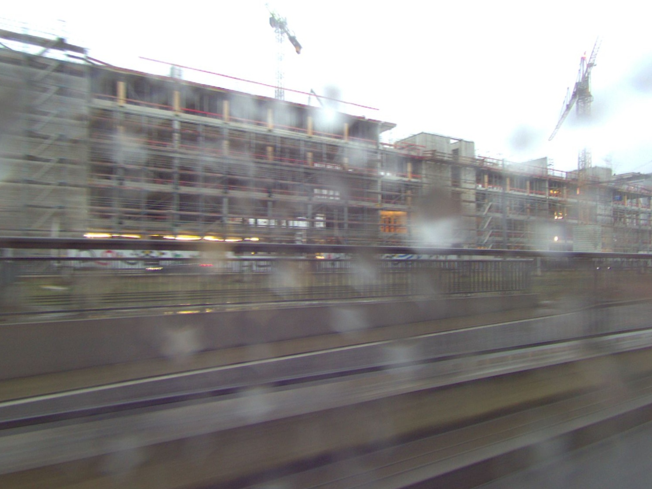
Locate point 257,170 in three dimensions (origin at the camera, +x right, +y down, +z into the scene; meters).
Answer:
(-8.46, -8.73, 53.16)

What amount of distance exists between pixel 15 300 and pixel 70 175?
124 ft

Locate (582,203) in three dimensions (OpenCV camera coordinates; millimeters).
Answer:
(18877, -2938, 33405)

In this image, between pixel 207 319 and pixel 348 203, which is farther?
pixel 348 203

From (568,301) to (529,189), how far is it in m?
84.8

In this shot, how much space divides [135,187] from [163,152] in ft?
15.0

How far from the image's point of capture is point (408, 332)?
9.40 metres

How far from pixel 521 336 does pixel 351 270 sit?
93.9 ft

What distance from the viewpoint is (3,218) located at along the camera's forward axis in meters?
35.8

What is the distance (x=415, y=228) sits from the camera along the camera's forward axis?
2457 inches

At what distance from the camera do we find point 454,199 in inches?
2829

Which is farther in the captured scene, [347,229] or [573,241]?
[573,241]

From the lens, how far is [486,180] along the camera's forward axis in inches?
2792

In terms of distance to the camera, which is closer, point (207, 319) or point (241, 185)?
point (207, 319)

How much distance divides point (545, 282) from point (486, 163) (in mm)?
71428

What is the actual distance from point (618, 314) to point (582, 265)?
0.94 meters

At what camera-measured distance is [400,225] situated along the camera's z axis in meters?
66.3

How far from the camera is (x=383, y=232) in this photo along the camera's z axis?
2312 inches

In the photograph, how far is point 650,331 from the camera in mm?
5479

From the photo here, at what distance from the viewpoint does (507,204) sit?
268 feet

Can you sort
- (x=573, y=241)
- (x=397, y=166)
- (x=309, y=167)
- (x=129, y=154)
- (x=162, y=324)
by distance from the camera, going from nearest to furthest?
1. (x=162, y=324)
2. (x=129, y=154)
3. (x=309, y=167)
4. (x=397, y=166)
5. (x=573, y=241)

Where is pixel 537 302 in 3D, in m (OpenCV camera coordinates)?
(2.09, 0.55, 4.46)

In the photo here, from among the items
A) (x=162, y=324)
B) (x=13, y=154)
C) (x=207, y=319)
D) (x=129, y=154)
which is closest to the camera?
(x=162, y=324)
